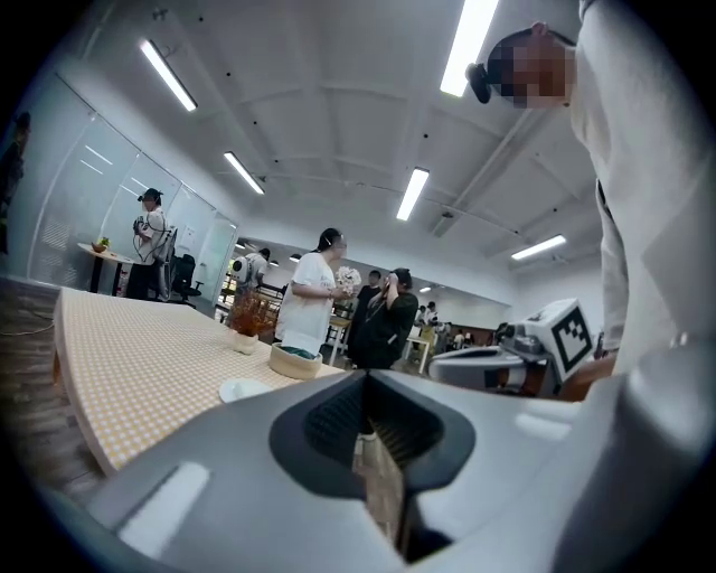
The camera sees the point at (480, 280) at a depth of 4.0 m.
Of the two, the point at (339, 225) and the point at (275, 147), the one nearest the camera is the point at (275, 147).
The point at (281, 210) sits 4.1 m from the camera.
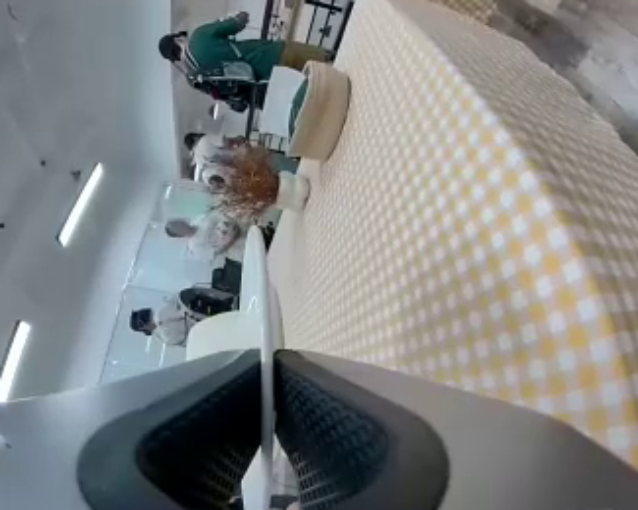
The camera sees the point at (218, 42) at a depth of 1.5 m.
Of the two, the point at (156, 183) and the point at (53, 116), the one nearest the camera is the point at (53, 116).
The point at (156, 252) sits 3.9 m from the camera.
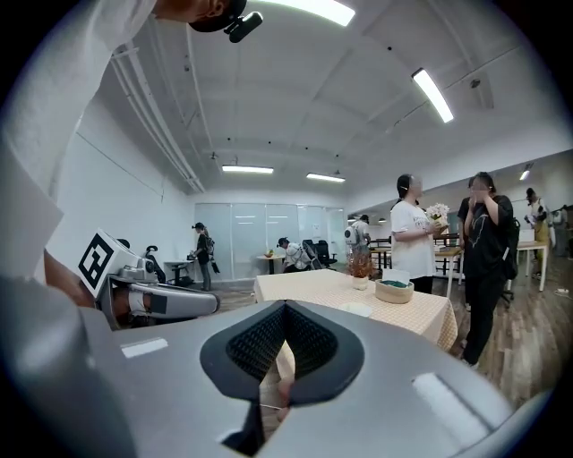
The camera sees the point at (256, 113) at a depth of 2.2 m.
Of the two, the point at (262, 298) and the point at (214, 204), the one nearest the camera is the point at (262, 298).
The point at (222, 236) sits 3.6 m from the camera.
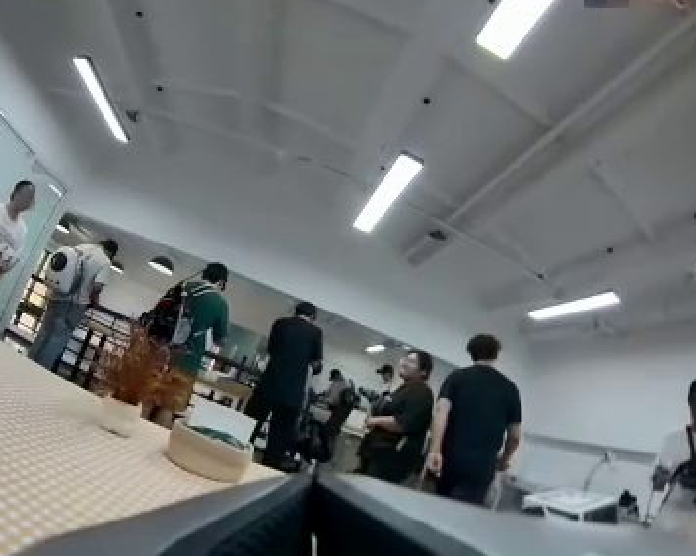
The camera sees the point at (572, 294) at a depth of 4.0 m.
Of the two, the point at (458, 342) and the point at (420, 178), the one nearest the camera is the point at (420, 178).
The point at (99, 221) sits 3.4 m from the camera.
